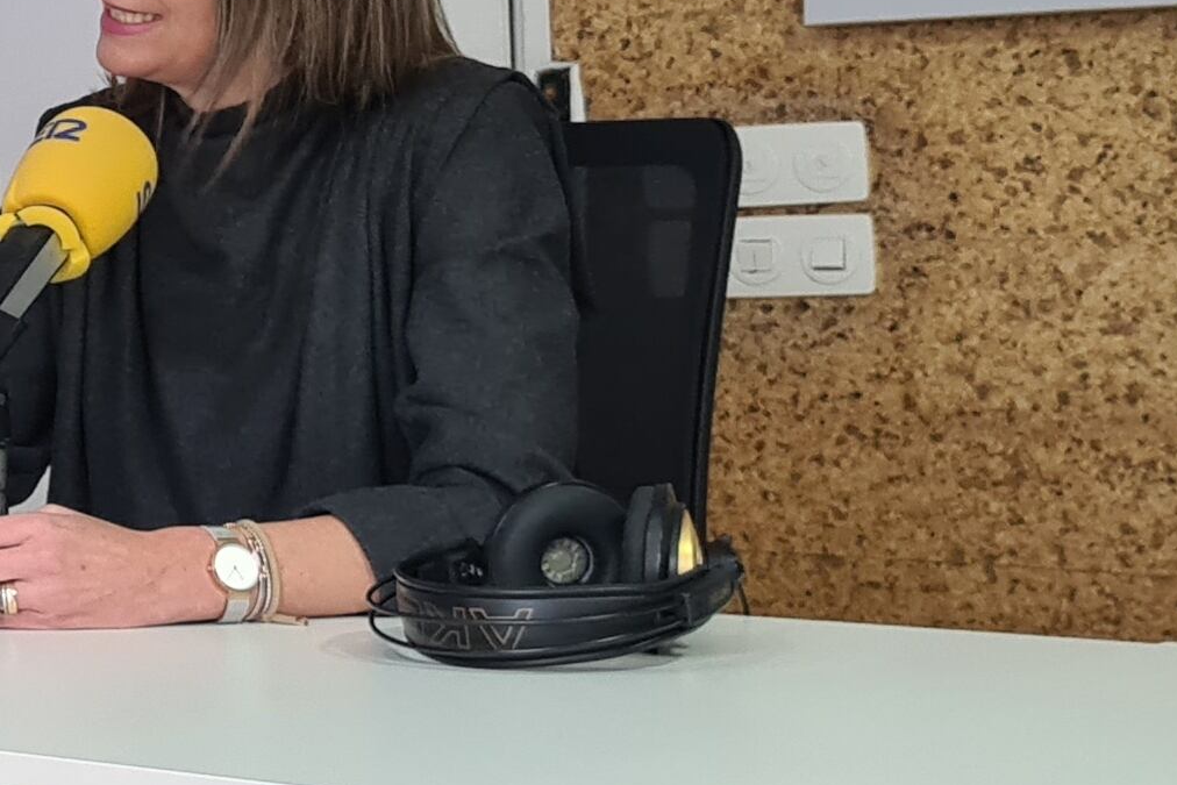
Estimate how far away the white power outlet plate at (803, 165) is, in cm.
277.0
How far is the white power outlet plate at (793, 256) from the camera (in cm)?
277.5
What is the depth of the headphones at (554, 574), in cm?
153.2
